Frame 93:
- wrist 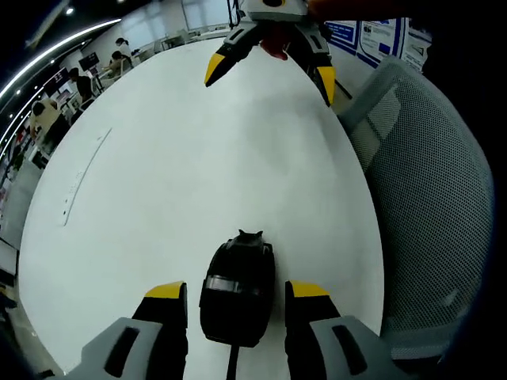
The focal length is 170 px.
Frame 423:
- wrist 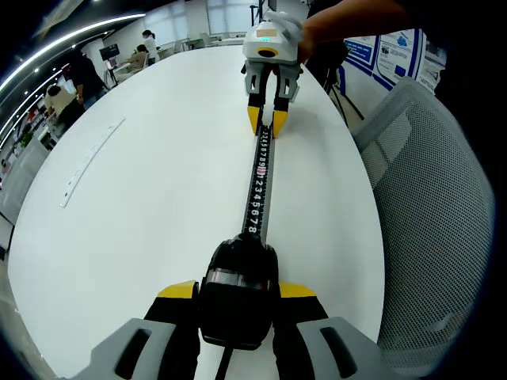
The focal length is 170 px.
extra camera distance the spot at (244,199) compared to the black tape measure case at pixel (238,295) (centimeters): 12.5
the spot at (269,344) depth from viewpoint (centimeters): 12.2
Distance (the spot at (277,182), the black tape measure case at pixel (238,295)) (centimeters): 16.2
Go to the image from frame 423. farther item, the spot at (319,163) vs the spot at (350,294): spot at (319,163)
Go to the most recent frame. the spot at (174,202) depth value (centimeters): 21.0
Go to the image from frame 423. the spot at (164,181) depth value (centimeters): 23.0
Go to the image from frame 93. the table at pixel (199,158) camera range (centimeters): 24.9
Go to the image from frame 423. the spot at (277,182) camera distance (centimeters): 21.8
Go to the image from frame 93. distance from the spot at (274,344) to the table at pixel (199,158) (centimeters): 26.9
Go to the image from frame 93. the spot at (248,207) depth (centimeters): 20.4
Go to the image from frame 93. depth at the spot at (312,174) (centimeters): 21.6
